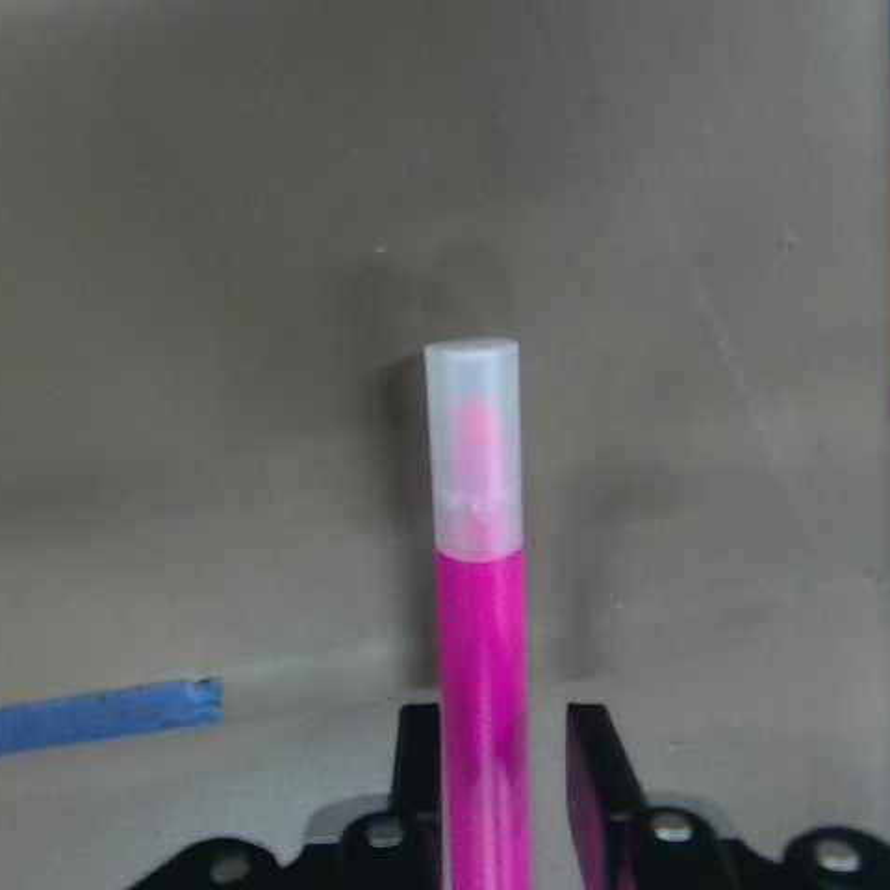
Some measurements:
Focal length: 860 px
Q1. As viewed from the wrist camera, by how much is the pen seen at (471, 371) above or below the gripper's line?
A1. up: 2.8 inches

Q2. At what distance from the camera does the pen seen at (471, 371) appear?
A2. 5.7 inches

